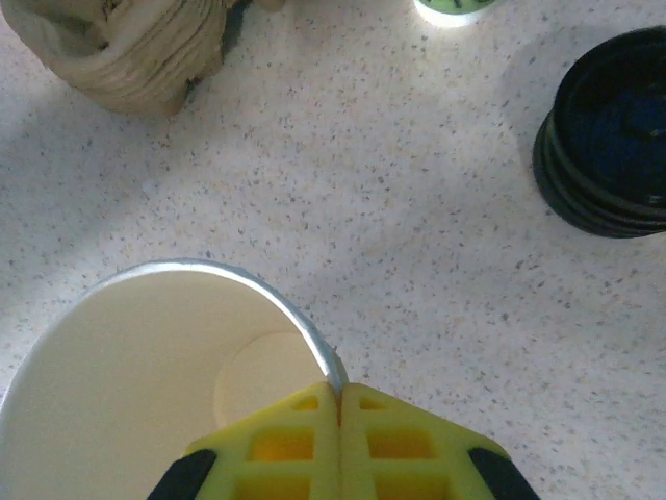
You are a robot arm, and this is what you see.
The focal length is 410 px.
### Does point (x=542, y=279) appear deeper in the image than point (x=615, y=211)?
yes

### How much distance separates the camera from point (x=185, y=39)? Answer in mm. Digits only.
232

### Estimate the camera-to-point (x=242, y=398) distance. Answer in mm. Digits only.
167

